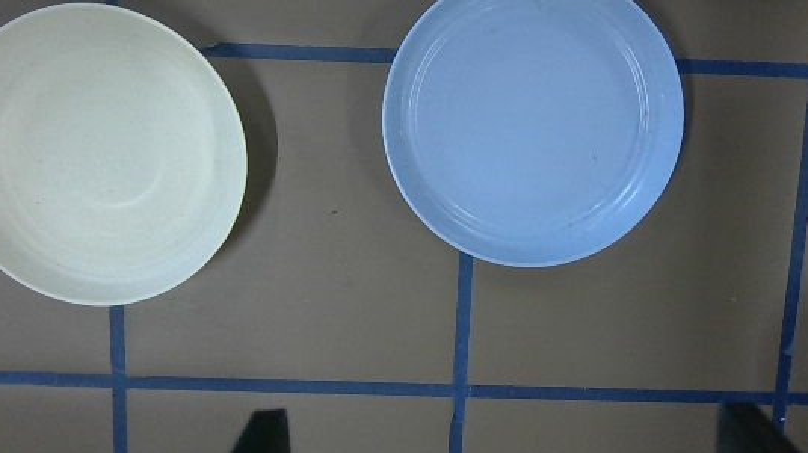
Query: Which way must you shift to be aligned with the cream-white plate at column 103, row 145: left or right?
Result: left
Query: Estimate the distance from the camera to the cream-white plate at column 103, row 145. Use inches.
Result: 18.9 in
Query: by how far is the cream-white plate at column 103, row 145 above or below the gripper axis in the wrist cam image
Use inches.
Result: up: 1.7 in
